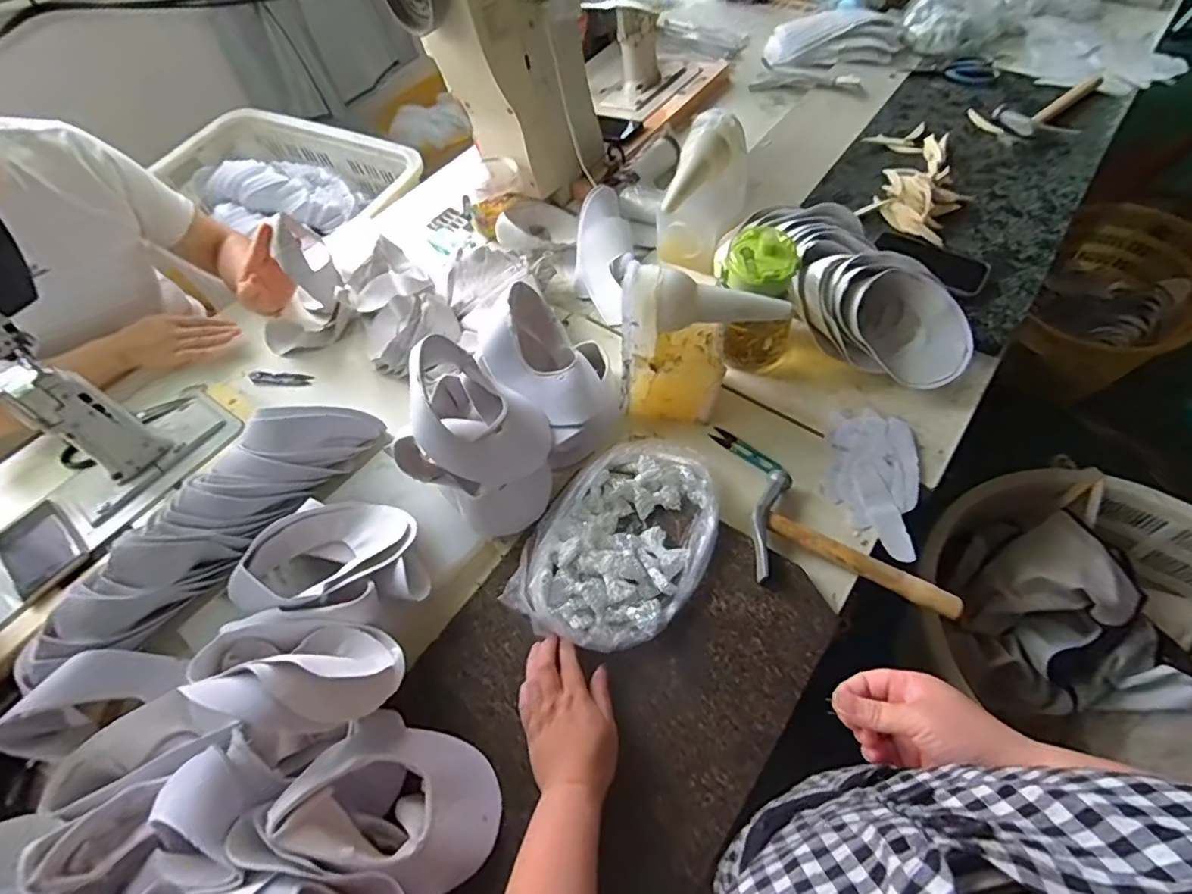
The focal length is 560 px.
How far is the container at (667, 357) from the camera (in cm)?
69.0
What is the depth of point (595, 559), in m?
0.620
